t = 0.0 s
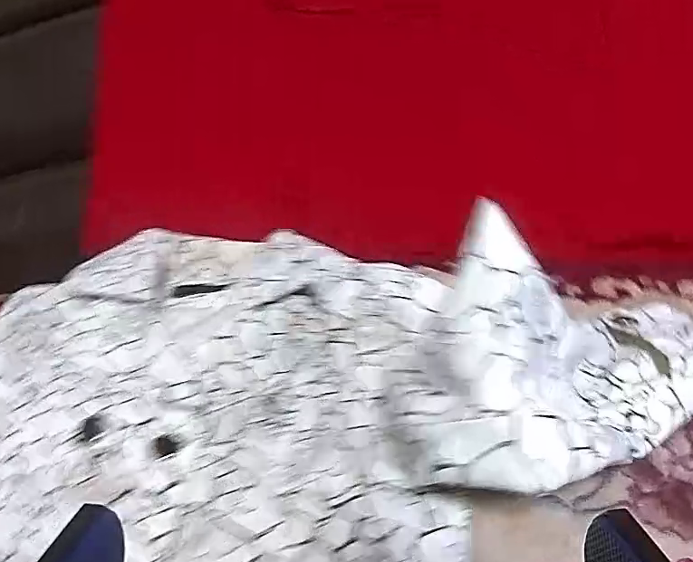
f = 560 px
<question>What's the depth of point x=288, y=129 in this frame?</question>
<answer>66.5 cm</answer>
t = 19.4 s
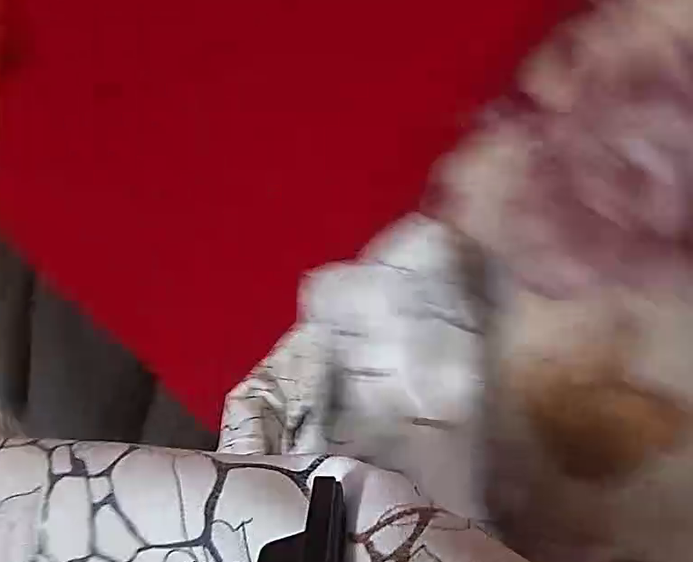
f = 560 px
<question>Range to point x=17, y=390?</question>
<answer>91.2 cm</answer>
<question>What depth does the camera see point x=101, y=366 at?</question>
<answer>75.2 cm</answer>
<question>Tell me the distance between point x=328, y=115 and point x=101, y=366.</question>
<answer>53.3 cm</answer>
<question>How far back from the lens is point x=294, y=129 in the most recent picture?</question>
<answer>45.0 cm</answer>
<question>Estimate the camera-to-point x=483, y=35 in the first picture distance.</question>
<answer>64.7 cm</answer>
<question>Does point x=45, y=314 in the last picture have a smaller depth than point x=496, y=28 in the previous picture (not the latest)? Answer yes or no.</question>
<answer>no</answer>
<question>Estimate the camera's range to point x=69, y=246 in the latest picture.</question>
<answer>63.2 cm</answer>
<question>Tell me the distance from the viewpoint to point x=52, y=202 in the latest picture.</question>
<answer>62.3 cm</answer>
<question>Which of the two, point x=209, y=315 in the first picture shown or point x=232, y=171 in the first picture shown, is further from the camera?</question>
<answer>point x=232, y=171 in the first picture shown</answer>
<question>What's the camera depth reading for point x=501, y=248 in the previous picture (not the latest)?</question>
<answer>34.3 cm</answer>
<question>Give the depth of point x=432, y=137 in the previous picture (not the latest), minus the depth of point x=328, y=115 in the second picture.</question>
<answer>21.8 cm</answer>
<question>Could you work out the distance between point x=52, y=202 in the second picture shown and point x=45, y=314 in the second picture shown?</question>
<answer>21.3 cm</answer>
